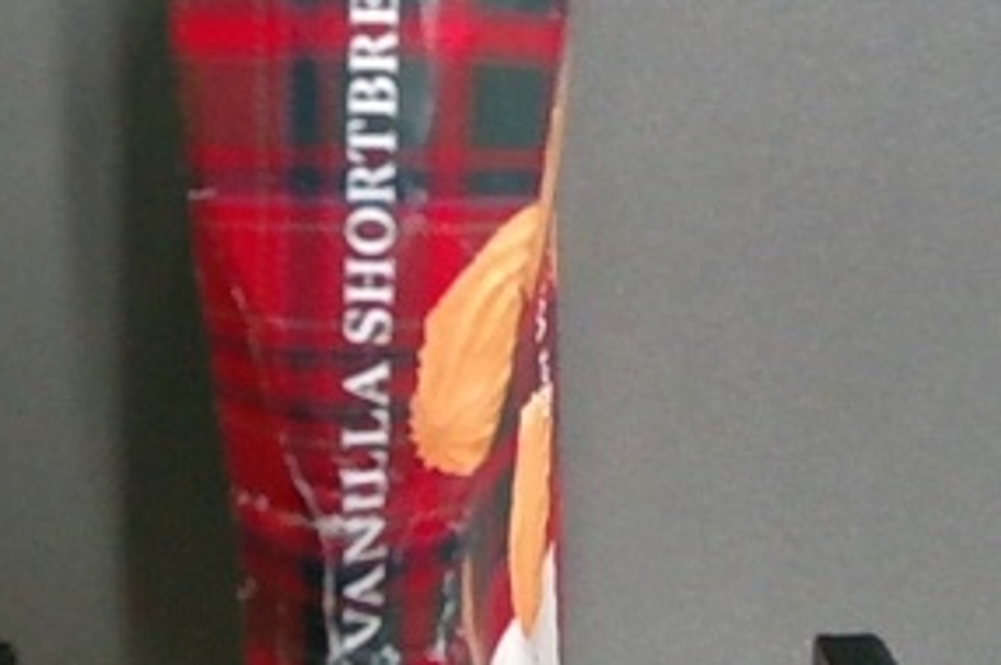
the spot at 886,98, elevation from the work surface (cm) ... 0.0
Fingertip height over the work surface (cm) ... 7.0
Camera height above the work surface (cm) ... 22.6
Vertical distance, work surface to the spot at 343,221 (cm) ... 10.9
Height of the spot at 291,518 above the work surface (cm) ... 10.9
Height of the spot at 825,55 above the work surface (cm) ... 0.0
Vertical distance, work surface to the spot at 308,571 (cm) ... 11.0
